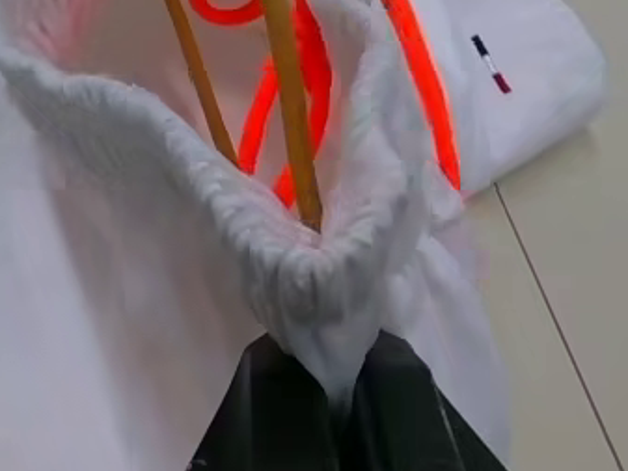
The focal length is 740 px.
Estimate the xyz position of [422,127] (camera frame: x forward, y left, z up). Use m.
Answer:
(0.099, -0.014, 0.014)

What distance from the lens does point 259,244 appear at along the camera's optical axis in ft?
0.236

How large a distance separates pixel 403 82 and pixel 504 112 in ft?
0.781

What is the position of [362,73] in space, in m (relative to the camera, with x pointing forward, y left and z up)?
(0.099, -0.006, 0.021)

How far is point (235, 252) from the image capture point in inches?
2.91

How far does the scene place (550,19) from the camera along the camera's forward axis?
35.8 cm

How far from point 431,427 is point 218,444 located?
20 millimetres

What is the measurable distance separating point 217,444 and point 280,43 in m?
0.046

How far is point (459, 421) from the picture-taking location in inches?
2.78

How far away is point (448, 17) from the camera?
1.103ft

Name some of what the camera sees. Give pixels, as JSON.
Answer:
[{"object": "orange drawstring", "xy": [306, 34]}]

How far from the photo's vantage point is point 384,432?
67 mm

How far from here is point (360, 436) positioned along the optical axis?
6.9 centimetres

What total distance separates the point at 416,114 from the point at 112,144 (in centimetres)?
4.0

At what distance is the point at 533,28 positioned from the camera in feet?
1.157
